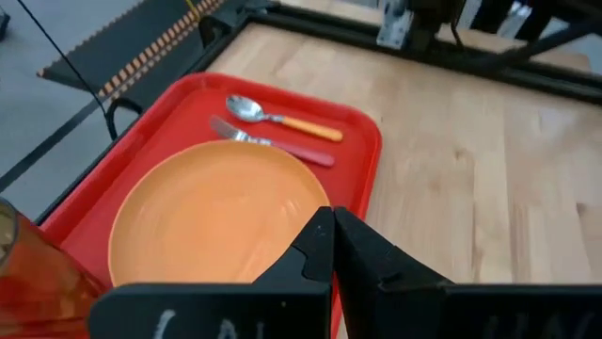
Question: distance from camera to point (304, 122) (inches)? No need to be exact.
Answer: 19 in

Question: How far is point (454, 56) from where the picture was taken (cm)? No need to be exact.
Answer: 61 cm

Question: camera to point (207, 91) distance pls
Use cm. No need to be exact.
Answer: 53 cm

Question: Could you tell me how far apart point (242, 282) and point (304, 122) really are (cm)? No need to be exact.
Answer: 26 cm

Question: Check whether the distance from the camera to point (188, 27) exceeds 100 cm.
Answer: Yes

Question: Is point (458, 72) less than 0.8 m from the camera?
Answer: Yes

